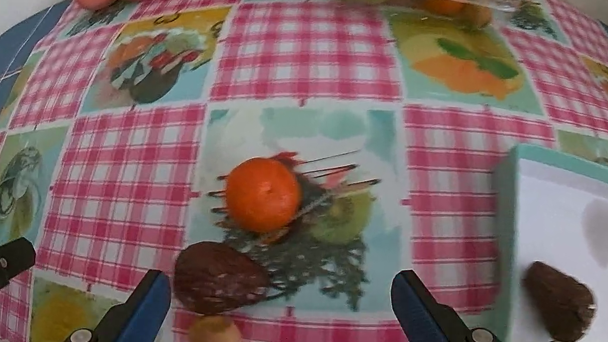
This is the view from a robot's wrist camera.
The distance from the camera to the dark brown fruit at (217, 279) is 5 in.
